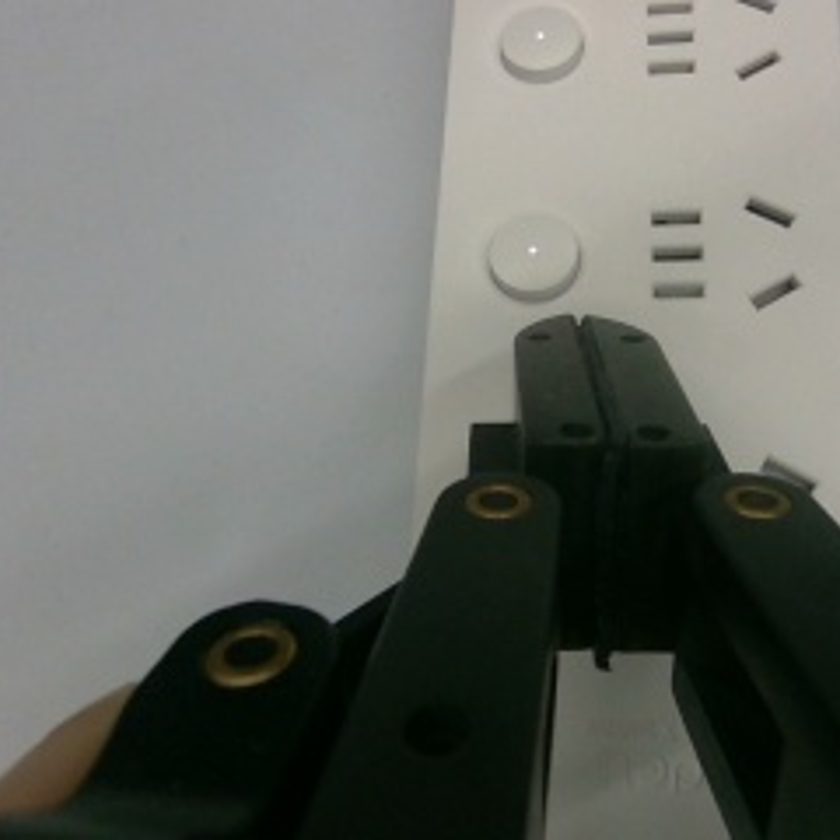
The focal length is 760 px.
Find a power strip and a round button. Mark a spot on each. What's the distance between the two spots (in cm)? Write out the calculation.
Power strip: at (652, 194), depth ≈ 12.5 cm
Round button: at (544, 43), depth ≈ 13.6 cm
Difference in the image plane ≈ 3.5 cm
Depth difference = 13.6 - 12.5 = 1.1 cm
Total distance = √(difference in the image plane² + depth difference²) = √(3.5² + 1.1²) = 3.7 cm
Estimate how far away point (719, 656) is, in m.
0.075
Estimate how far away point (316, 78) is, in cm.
18.3
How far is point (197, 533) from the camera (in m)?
0.149
